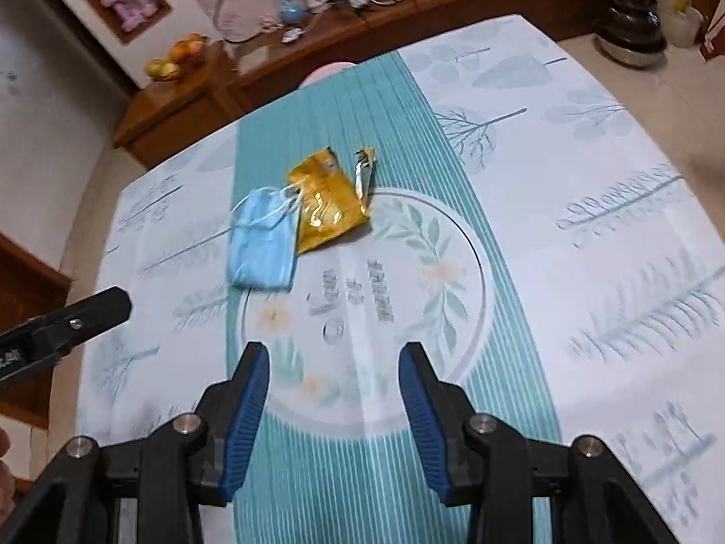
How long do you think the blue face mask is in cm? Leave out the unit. 9.0
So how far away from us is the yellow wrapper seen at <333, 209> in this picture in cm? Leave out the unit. 30.1
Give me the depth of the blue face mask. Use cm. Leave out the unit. 31.3
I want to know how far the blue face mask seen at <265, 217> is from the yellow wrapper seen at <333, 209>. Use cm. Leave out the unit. 5.9
